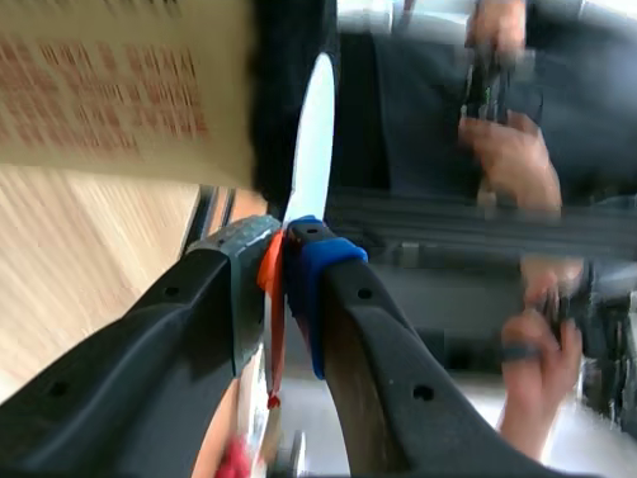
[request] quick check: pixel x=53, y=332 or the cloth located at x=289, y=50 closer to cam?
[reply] cloth located at x=289, y=50
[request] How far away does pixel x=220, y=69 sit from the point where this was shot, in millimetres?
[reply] 116
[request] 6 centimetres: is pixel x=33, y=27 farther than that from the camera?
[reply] yep
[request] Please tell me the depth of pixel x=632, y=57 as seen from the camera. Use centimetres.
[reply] 85.7
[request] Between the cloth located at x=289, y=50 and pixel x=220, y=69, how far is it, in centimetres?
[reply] 1.9
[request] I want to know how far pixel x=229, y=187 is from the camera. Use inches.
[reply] 5.9
